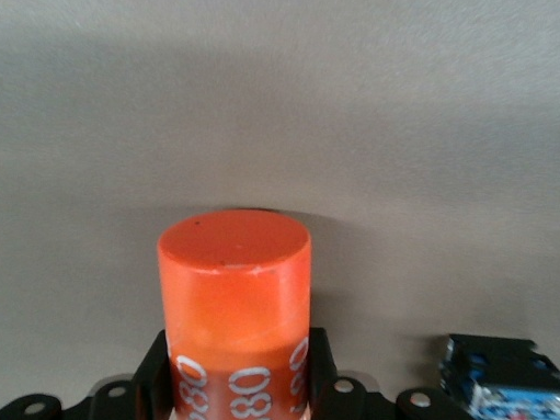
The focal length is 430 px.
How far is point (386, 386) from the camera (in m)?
0.173
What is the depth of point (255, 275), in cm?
11.3
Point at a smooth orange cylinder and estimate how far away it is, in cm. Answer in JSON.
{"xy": [233, 265], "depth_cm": 11.3}
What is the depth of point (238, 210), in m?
0.150
